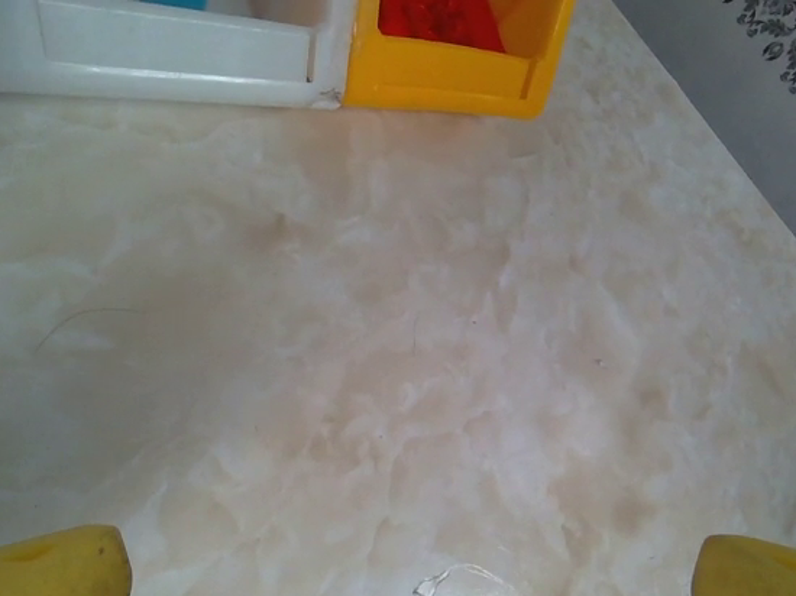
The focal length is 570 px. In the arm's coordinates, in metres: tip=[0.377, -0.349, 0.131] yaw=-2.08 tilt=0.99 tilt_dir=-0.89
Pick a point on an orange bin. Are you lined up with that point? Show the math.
Orange bin: pixel (395, 73)
Going straight down, the gripper lands at: (239, 585)
Gap right in the image ≈ 0.028 m
Gap up in the image ≈ 0.201 m
Image right, in the arm's axes = (cos(yaw), sin(yaw)) = (cos(-2.08), sin(-2.08)) = (-0.487, -0.873)
Image up, in the arm's axes = (-sin(yaw), cos(yaw)) = (0.873, -0.487)
Move = gap right × image right + gap up × image up = 0.028 × (-0.487, -0.873) + 0.201 × (0.873, -0.487) = (0.162, -0.122) m
Goal = tip + move = (0.377, -0.349) + (0.162, -0.122) = (0.539, -0.471) m
Distance to move = √(0.162² + (-0.122)²) = 0.203 m
Lined up (within 0.02 m)? 0.203 ≥ 0.02, so no
